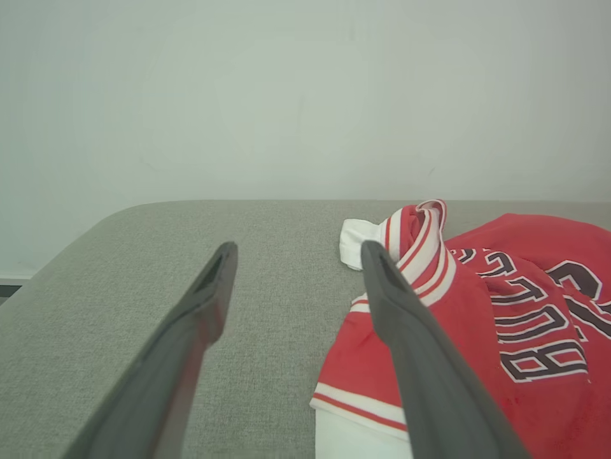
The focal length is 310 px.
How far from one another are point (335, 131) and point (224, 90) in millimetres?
215

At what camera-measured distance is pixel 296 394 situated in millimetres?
211

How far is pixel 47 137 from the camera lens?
575 millimetres

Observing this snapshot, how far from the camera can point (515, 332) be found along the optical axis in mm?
240

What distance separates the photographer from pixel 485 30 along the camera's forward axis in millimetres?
516

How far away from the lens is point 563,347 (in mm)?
218

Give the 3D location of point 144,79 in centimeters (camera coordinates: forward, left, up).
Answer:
(53.4, 29.0, 27.0)

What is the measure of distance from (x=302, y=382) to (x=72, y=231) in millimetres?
705

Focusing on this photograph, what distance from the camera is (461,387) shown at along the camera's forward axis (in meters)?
0.06

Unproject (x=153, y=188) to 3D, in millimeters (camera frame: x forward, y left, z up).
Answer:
(633, 318, 85)

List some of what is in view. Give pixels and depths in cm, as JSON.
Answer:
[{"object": "garment", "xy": [538, 319], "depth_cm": 23.8}]

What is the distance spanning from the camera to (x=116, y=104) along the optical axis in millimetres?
552

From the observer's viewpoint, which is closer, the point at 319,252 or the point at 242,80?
the point at 319,252

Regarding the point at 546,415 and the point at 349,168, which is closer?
the point at 546,415

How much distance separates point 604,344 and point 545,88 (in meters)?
0.52

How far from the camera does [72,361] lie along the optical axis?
0.756 feet

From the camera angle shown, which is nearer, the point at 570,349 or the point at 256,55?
the point at 570,349

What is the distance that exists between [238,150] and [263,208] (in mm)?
204
